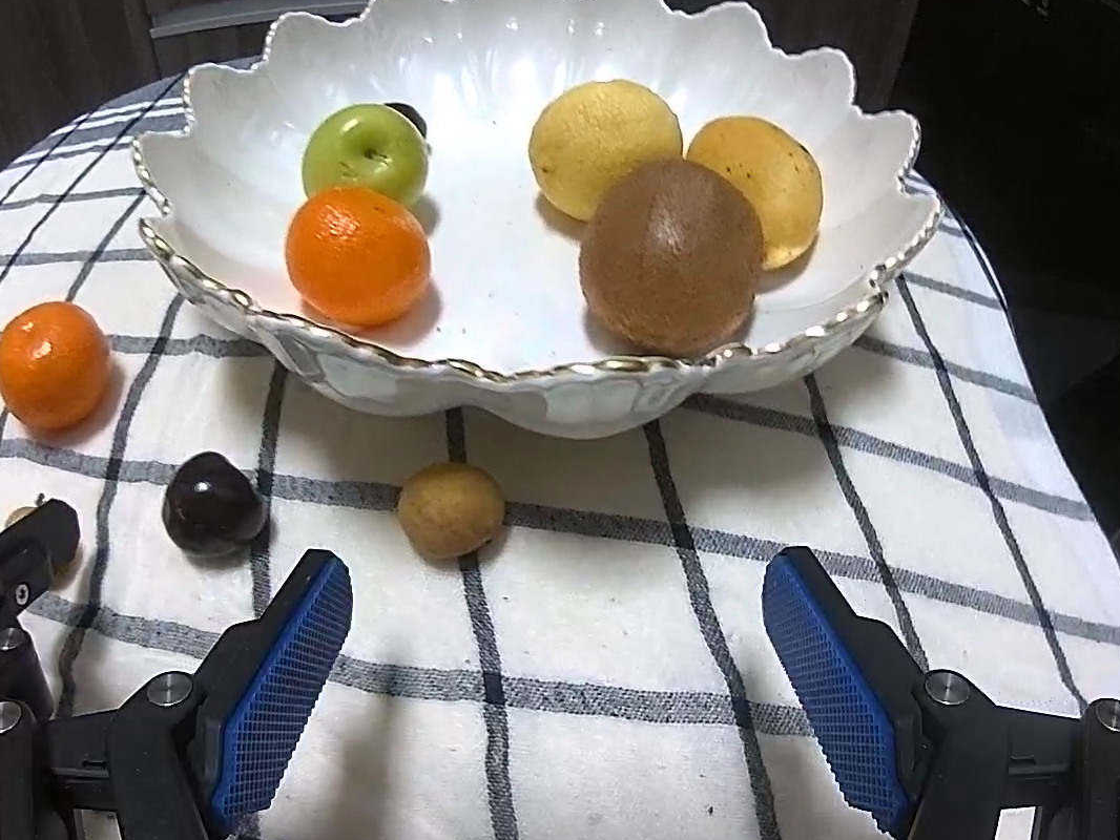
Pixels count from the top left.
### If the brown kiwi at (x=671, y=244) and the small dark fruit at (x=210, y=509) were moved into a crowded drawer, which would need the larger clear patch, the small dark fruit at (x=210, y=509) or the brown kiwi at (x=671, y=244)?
The brown kiwi

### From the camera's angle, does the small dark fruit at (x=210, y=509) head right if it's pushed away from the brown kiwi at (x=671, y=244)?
No

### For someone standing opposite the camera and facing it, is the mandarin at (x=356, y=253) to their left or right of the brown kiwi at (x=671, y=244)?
Right

